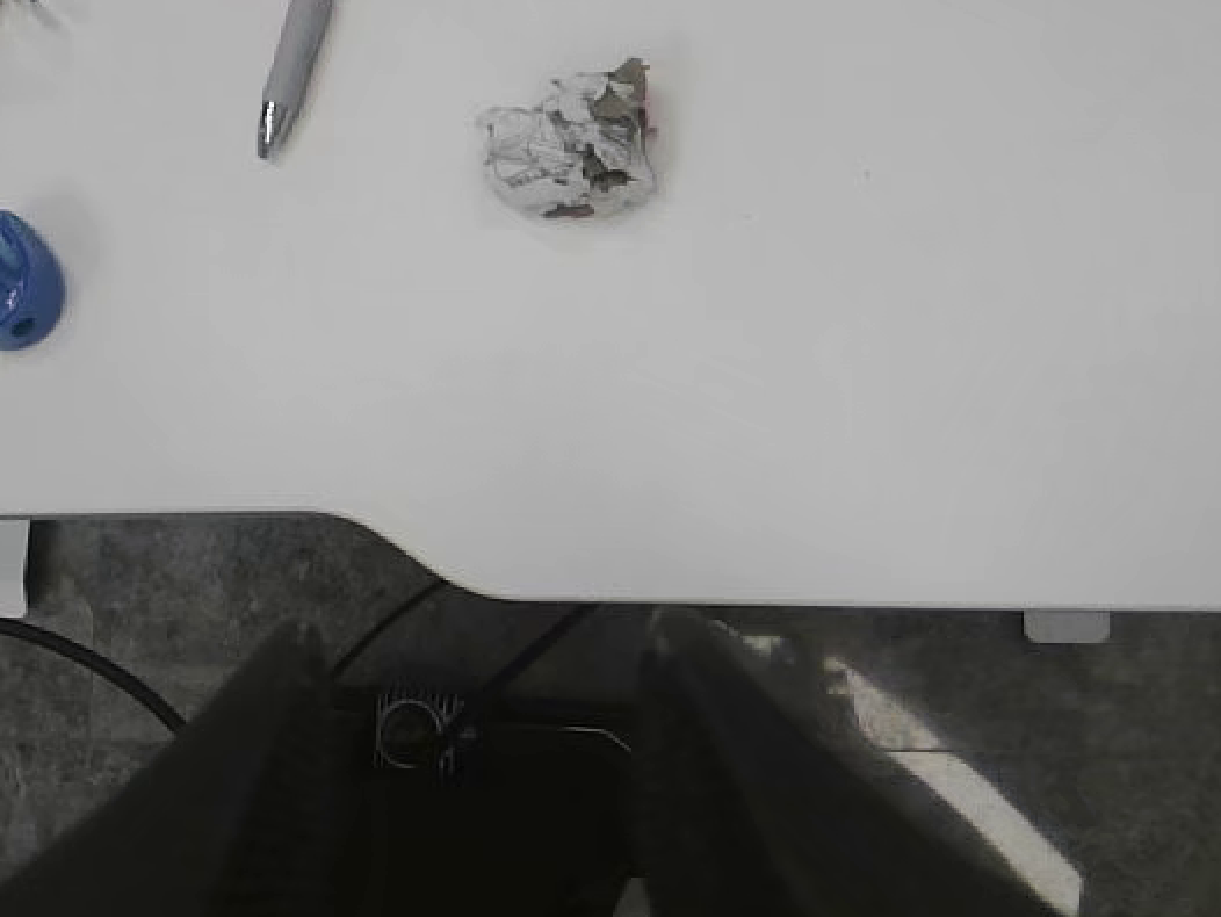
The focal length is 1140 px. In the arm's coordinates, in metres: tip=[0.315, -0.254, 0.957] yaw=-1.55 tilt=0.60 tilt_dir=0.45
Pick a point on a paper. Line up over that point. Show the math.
Paper: pixel (567, 156)
Going straight down, the gripper lands at: (657, 577)
Error right in the picture ≈ -0.019 m
Error up in the picture ≈ 0.111 m
Picture right, in the arm's axes = (cos(yaw), sin(yaw)) = (cos(-1.55), sin(-1.55)) = (0.021, -1.000)
Picture up, in the arm's axes = (-sin(yaw), cos(yaw)) = (1.000, 0.021)
Move = error right * picture right + error up * picture up = -0.019 * (0.021, -1.000) + 0.111 * (1.000, 0.021) = (0.111, 0.021) m
Goal = tip + move = (0.315, -0.254) + (0.111, 0.021) = (0.426, -0.233) m
Distance to move = sqrt(0.111^2 + 0.021^2) = 0.113 m
Lined up to begin with (within 0.02 m)? 0.113 >= 0.02, so no
